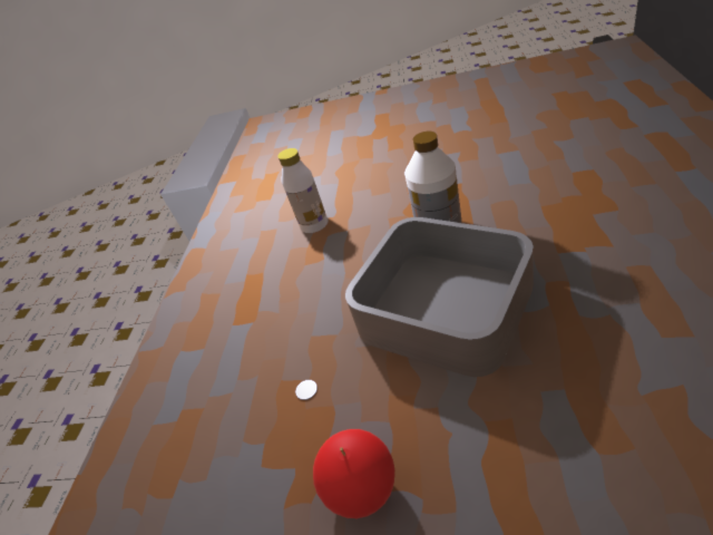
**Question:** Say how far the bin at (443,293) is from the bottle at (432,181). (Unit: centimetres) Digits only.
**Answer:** 14.1

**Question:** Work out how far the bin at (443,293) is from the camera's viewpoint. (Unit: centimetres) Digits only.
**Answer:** 59.6

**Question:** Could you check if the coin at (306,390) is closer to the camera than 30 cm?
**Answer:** No

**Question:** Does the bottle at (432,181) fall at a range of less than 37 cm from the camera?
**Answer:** No

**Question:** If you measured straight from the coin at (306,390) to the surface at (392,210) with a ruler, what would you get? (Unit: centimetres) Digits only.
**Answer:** 33.6

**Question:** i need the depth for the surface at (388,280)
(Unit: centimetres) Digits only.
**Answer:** 62.6

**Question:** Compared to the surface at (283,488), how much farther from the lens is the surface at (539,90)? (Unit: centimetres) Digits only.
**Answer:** 46.6

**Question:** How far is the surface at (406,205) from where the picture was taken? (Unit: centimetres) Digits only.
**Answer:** 75.7

